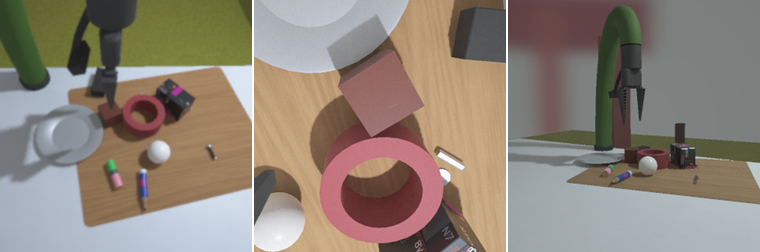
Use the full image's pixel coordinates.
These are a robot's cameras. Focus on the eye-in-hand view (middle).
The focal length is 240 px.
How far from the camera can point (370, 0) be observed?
8.13 inches

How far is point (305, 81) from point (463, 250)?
215 mm

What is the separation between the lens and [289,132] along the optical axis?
9.66 inches

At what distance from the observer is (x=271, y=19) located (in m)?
0.204

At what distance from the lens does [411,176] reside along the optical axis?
272 mm

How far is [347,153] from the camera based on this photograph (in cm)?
20.8

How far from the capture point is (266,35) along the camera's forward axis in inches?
8.00

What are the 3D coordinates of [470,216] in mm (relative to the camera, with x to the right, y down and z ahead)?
(109, 110, 306)

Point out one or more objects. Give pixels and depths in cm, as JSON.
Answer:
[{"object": "ball", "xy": [279, 223], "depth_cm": 22.1}, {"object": "block", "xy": [380, 92], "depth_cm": 19.1}, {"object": "box", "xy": [437, 246], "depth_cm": 23.4}]

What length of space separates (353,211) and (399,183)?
0.211 ft

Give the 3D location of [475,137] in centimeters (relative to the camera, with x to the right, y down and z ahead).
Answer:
(10.1, 1.2, 27.0)

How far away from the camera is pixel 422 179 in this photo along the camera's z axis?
0.737 ft

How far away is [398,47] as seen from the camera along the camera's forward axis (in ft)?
0.755

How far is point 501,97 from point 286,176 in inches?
9.45
